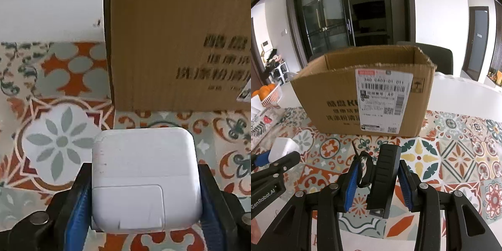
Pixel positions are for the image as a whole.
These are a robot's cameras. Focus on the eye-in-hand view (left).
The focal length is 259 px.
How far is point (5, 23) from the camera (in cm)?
34.3
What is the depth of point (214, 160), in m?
0.223
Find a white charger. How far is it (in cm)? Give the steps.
Position in the image: (146, 184)
Edge pixels: (91, 183), (199, 177)
Apparent span = sqrt((199 - 91)**2 + (183 - 177)**2) = 108 px
True span ~ 4.2 cm
Depth = focal length * true span / apparent span = 259 * 4.2 / 108 = 10.1 cm
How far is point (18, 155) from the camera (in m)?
0.213
